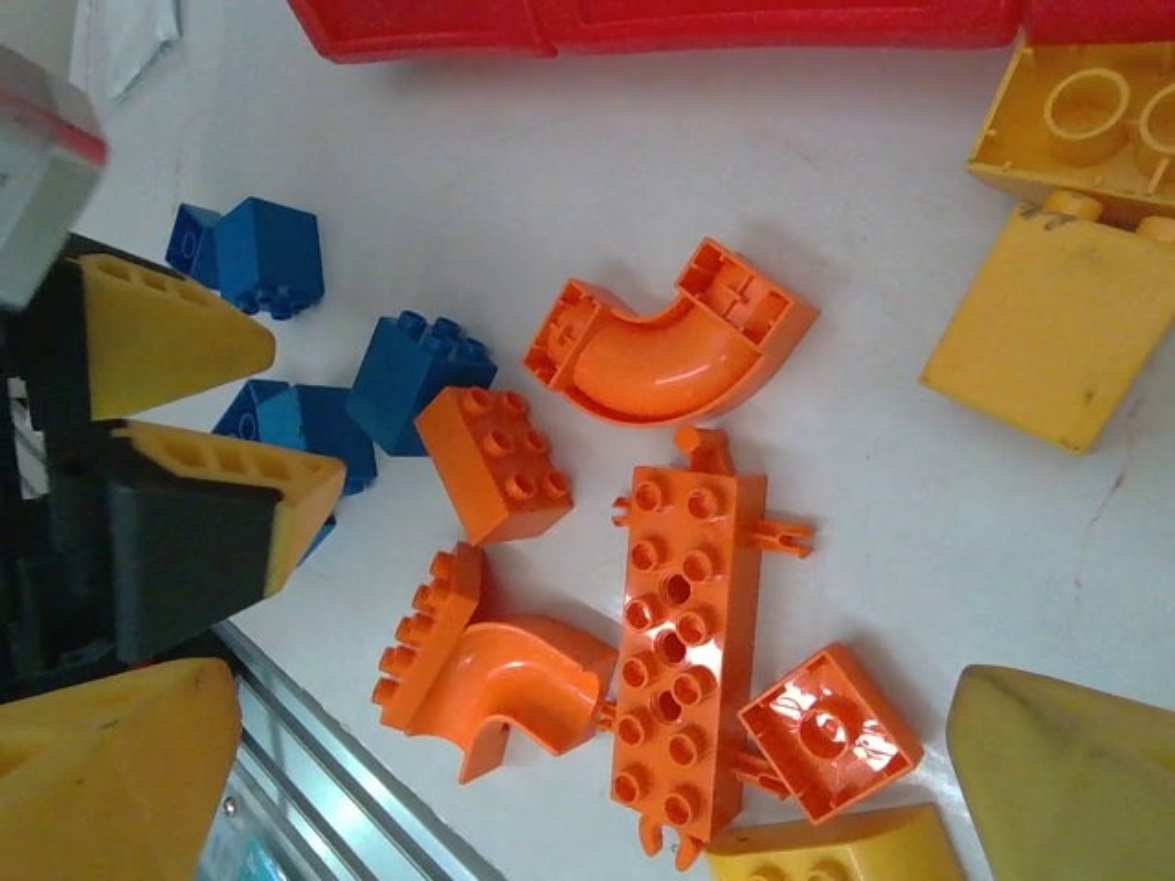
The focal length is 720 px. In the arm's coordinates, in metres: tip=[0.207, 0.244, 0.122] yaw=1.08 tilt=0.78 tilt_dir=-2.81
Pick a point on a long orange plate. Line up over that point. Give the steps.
Long orange plate: pixel (689, 663)
Going straight down, the gripper lands at: (848, 587)
Offset right in the image ≈ -0.036 m
Offset up in the image ≈ -0.022 m
Image right, in the arm's axes = (cos(yaw), sin(yaw)) = (cos(1.08), sin(1.08)) = (0.471, 0.882)
Image up, in the arm's axes = (-sin(yaw), cos(yaw)) = (-0.882, 0.471)
Move = offset right × image right + offset up × image up = -0.036 × (0.471, 0.882) + (-0.022) × (-0.882, 0.471) = (0.002, -0.042) m
Target = tip + move = (0.207, 0.244) + (0.002, -0.042) = (0.209, 0.202) m
Length of the move = √(0.002² + (-0.042)²) = 0.042 m
Already lined up (within 0.02 m)? 0.042 ≥ 0.02, so no
